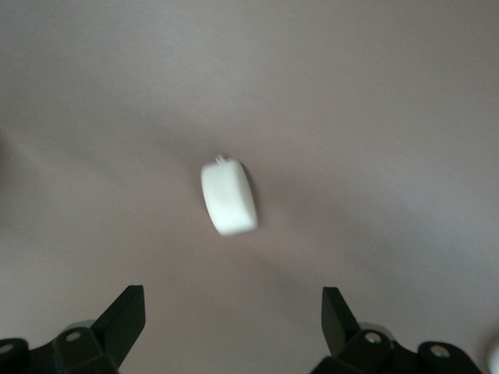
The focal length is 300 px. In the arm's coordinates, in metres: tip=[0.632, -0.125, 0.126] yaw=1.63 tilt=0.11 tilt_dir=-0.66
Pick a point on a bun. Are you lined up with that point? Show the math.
Bun: at (229, 196)
Going straight down, the gripper lands at: (251, 230)
Error right in the picture ≈ -0.015 m
Error up in the picture ≈ 0.041 m
Picture right, in the arm's axes = (cos(yaw), sin(yaw)) = (cos(1.63), sin(1.63)) = (-0.059, 0.998)
Picture up, in the arm's axes = (-sin(yaw), cos(yaw)) = (-0.998, -0.059)
Move = error right · picture right + error up · picture up = -0.015 · (-0.059, 0.998) + 0.041 · (-0.998, -0.059) = (-0.040, -0.017) m
Goal = tip + move = (0.632, -0.125) + (-0.040, -0.017) = (0.592, -0.142) m
Length of the move = √((-0.040)² + (-0.017)²) = 0.043 m
Lined up (within 0.02 m)? 0.043 ≥ 0.02, so no
